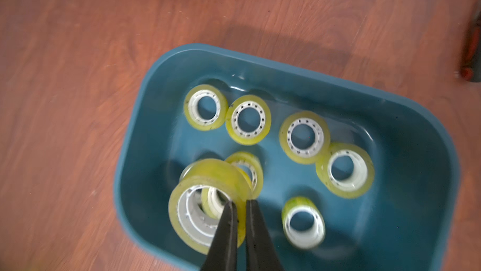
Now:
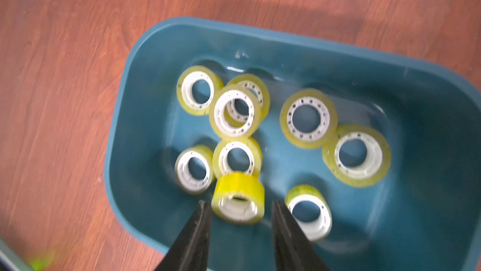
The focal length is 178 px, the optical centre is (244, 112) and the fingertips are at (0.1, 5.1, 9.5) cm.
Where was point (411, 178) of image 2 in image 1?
[390, 191]
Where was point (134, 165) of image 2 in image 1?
[141, 177]
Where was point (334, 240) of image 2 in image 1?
[327, 248]
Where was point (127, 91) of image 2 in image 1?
[142, 106]
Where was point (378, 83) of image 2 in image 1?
[364, 109]
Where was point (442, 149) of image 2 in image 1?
[413, 166]
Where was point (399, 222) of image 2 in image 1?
[381, 229]
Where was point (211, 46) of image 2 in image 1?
[219, 68]
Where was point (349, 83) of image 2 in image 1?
[339, 108]
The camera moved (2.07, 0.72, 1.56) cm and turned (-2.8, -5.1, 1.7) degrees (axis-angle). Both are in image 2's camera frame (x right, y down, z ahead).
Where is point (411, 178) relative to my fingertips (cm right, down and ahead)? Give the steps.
In image 1: (390, 191)
Lens distortion: small
With the camera's turn undone = (390, 191) rotated by (2.8, 5.1, -1.7) degrees = (418, 182)
Shift in x = 418 - 411 = 7 px, too small to triangulate
Estimated depth ≈ 14.0 cm
Right of the camera ≈ 13.2 cm
Down from the camera ≈ 4.9 cm
From the fingertips = (right, down, depth) - fingertips = (13.2, 4.9, 14.0) - (0.1, 5.1, 9.5) = (13.1, -0.2, 4.5) cm
Between the fingers? no
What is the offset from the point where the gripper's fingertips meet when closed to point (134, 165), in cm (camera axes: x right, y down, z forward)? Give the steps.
In image 1: (141, 177)
Lens distortion: small
With the camera's turn undone = (141, 177) rotated by (2.8, 5.1, -1.7) degrees = (164, 167)
Shift in x = 164 - 134 = 30 px
Pixels from centre = 164 - 244 = -80 px
Depth = (focal length · move right - pixels from centre · move ahead) / shift = (178 · 2.07 - (-80) · 1.56) / 30 = (368.46 - (-124.8)) / 30 = 493.26 / 30 = 16.4 cm
Right of the camera ≈ -10.2 cm
Down from the camera ≈ 4.6 cm
From the fingertips = (right, down, depth) - fingertips = (-10.2, 4.6, 16.4) - (0.1, 5.1, 9.5) = (-10.3, -0.5, 6.9) cm
Between the fingers? no
